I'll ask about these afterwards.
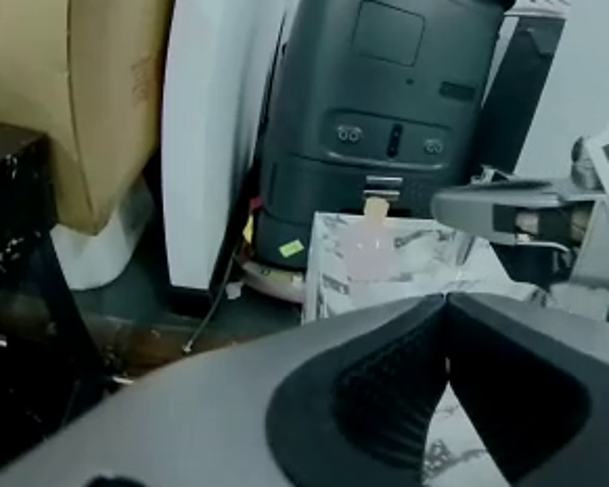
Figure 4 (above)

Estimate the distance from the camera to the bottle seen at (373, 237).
439 mm, roughly.
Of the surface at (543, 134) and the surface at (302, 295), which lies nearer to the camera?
The surface at (543, 134) is closer.
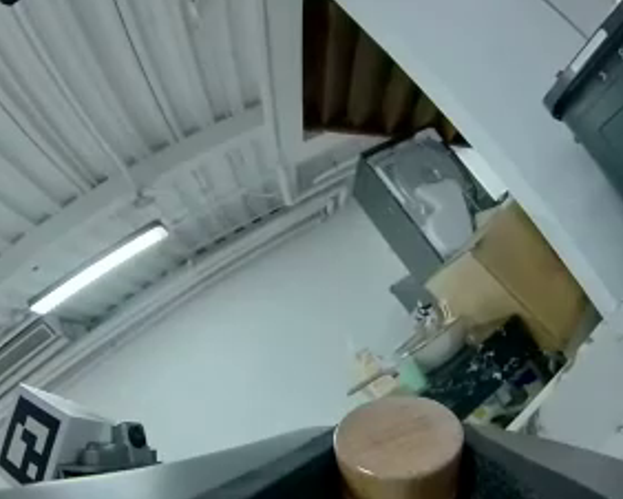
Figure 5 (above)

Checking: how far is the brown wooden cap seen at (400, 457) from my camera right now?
79 mm.
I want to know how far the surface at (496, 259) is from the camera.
Depth: 946 mm.
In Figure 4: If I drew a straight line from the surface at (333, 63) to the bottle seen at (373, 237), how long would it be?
Roughly 441 mm.
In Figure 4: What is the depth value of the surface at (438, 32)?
Maybe 577 mm.
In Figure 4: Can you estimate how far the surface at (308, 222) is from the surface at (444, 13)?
Just about 635 mm.
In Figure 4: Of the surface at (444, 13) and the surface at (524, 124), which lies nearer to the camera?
It looks like the surface at (444, 13) is nearer.
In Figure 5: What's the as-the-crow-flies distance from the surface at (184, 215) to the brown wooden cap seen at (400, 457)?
Somewhere around 3303 mm.
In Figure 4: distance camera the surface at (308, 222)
Approximately 868 mm.
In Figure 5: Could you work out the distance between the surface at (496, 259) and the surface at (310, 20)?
Looks like 1894 mm.
